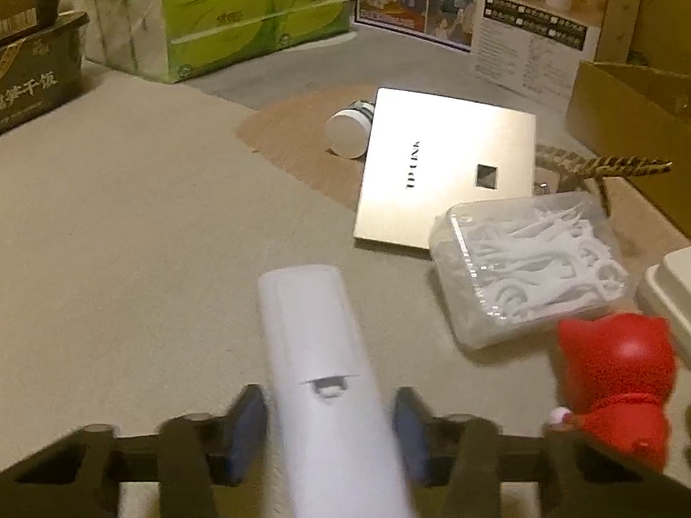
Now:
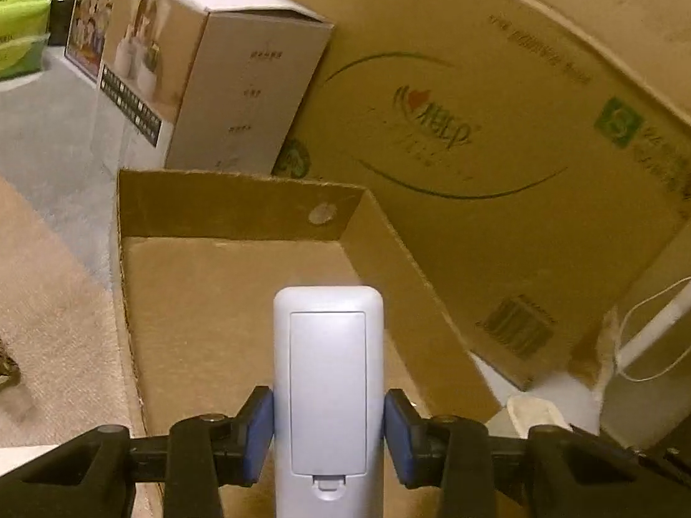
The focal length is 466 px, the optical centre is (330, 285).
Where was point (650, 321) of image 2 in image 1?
out of view
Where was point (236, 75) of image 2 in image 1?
out of view
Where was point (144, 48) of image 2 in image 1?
out of view
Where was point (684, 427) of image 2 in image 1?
out of view
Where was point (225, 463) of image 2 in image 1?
on the gripper
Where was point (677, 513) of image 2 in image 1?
on the gripper
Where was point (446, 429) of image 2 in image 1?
on the gripper
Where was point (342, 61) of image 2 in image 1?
out of view
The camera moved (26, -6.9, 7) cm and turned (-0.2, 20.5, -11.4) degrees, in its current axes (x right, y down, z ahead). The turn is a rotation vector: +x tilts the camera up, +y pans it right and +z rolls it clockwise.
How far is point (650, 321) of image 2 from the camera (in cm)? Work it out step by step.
In image 1: out of view, so can't triangulate
Depth by eye ≈ 72.9 cm
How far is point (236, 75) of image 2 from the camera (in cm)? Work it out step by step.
In image 1: out of view, so can't triangulate
Depth by eye ≈ 30.8 cm
